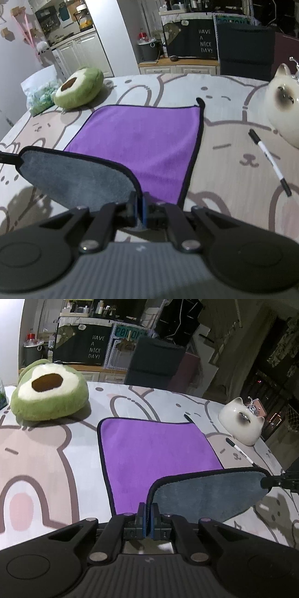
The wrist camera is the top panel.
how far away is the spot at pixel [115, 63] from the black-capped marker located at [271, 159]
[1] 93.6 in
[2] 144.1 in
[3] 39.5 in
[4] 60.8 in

1

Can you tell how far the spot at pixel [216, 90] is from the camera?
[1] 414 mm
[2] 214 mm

1

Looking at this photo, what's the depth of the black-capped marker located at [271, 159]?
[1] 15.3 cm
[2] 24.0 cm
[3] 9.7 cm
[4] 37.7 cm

2

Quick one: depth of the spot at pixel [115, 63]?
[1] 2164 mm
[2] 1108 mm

1

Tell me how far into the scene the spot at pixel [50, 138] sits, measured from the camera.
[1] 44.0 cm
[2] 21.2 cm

1

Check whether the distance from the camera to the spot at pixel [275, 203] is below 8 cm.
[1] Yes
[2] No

2

